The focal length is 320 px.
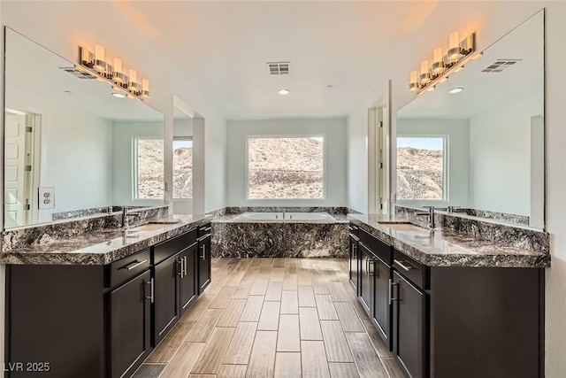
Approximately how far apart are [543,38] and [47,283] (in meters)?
2.62

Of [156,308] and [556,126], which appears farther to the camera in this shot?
[156,308]

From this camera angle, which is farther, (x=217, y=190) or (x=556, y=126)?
(x=217, y=190)

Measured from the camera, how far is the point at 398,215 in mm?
3328

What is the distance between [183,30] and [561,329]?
10.5ft

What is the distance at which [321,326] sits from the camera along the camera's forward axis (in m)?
2.62

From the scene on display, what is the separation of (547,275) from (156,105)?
3.29 metres

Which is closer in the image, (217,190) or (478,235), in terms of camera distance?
(478,235)

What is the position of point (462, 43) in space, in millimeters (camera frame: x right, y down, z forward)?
(1188, -958, 2121)

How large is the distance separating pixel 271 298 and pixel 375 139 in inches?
103

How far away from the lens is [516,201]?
1.70 metres

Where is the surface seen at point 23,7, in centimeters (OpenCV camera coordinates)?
(-134, -94, 166)

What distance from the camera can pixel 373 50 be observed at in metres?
3.22

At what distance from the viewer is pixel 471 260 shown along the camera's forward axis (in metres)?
1.48

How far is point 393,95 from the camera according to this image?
3531 millimetres

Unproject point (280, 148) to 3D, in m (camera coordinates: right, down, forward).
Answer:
(-0.04, -0.82, 6.48)

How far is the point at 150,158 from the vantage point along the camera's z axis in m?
3.09

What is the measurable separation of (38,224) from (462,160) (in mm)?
2721

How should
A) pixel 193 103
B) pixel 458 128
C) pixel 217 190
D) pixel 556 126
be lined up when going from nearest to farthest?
1. pixel 556 126
2. pixel 458 128
3. pixel 193 103
4. pixel 217 190

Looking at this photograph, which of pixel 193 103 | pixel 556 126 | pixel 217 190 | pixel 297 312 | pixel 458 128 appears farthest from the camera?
pixel 217 190

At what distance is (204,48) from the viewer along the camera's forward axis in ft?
10.3

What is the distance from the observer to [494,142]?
198 cm

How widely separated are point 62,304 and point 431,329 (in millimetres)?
1754
